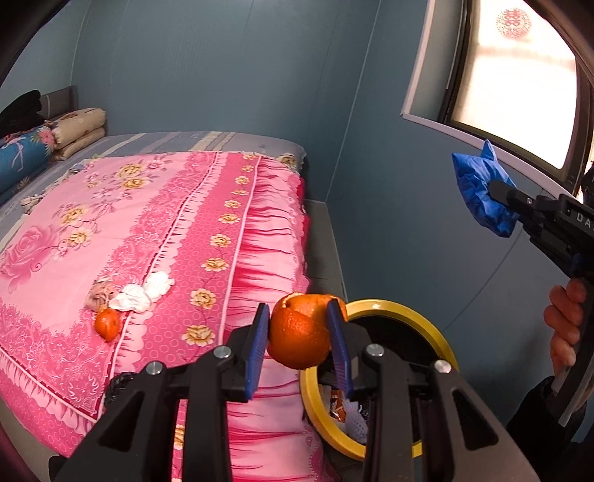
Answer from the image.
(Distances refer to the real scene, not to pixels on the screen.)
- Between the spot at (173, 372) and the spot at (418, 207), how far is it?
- 71.2 centimeters
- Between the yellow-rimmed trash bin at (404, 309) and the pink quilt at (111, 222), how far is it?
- 76.0 centimeters
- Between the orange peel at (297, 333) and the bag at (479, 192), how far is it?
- 16.3 centimeters
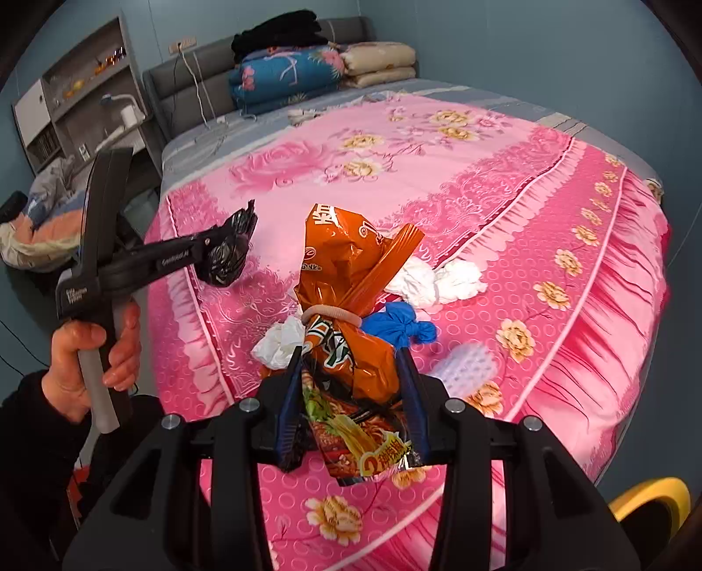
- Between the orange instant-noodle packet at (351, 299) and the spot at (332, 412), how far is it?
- 5.2 centimeters
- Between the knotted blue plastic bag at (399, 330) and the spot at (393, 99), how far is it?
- 106.2 centimeters
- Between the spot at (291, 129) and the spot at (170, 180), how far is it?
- 50.7 centimeters
